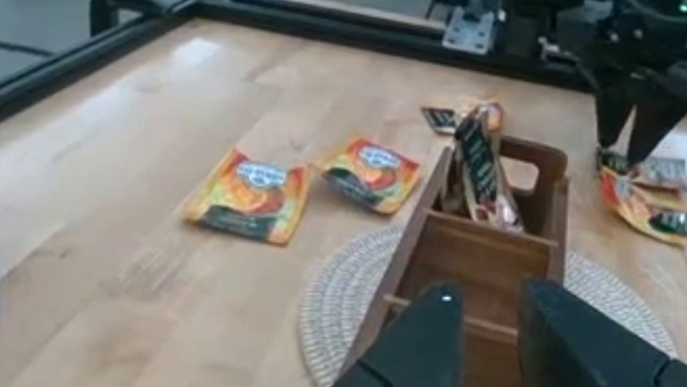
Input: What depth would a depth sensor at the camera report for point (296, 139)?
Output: I'd estimate 21.0 inches.
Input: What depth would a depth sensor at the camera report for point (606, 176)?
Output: I'd estimate 20.3 inches.
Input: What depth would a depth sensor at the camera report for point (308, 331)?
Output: I'd estimate 13.6 inches.
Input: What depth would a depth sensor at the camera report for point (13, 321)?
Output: I'd estimate 13.2 inches.
